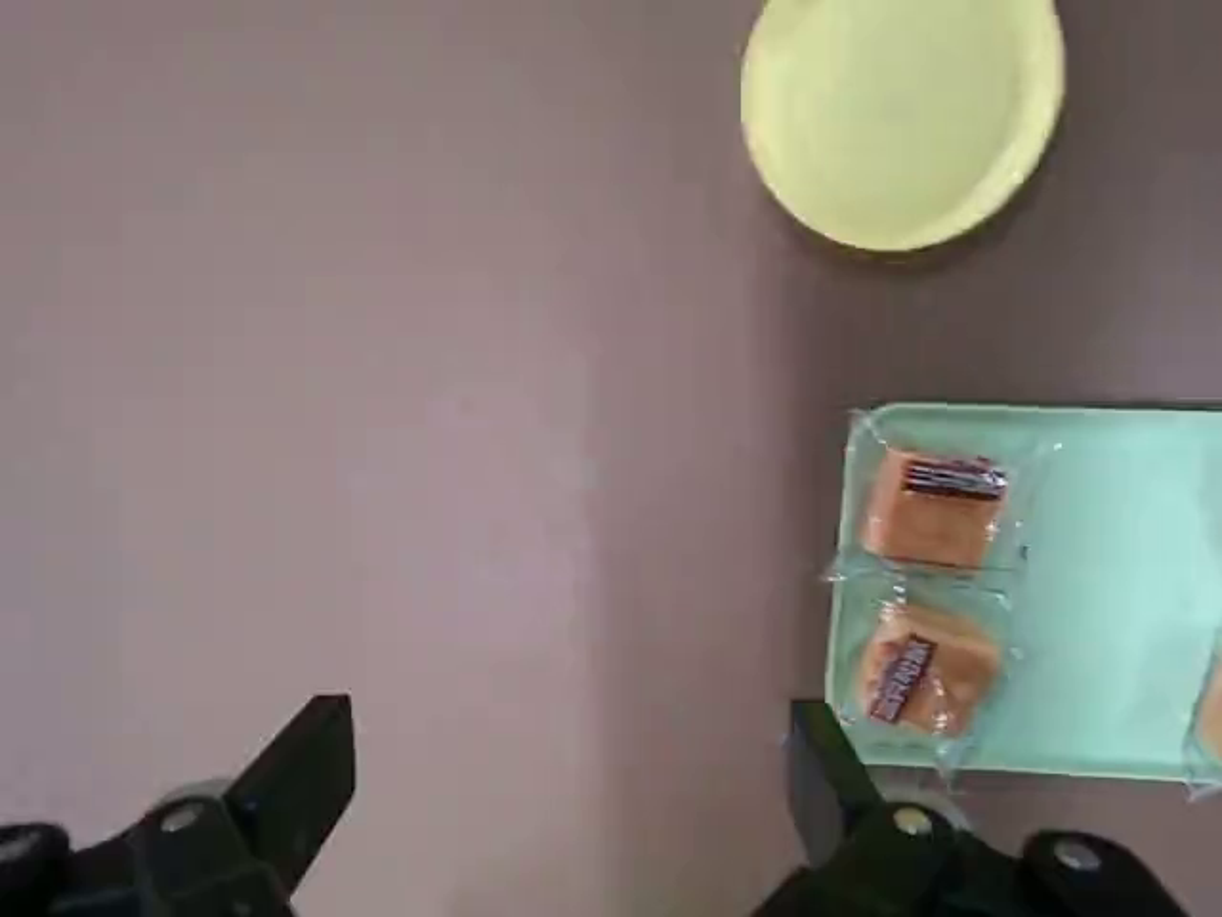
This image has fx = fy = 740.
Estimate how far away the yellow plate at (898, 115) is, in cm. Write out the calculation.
Physical size ≈ 18.4 cm
Edge pixels: (743, 126), (1053, 126)
Apparent size = 1053 − 743 = 310 px
Distance from the camera = focal length × physical size / apparent size = 740 × 18.4 / 310 = 43.9 cm
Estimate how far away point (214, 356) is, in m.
0.52
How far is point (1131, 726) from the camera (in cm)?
52.5
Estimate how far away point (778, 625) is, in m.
0.53
